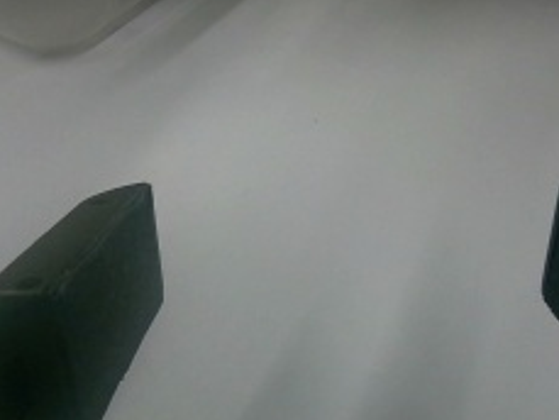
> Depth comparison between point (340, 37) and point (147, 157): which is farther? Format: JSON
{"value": "point (340, 37)"}
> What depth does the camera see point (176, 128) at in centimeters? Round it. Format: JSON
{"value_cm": 20}
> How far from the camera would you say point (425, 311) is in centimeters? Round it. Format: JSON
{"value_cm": 15}
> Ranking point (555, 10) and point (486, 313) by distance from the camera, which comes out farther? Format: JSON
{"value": "point (555, 10)"}
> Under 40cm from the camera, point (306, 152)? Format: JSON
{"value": true}
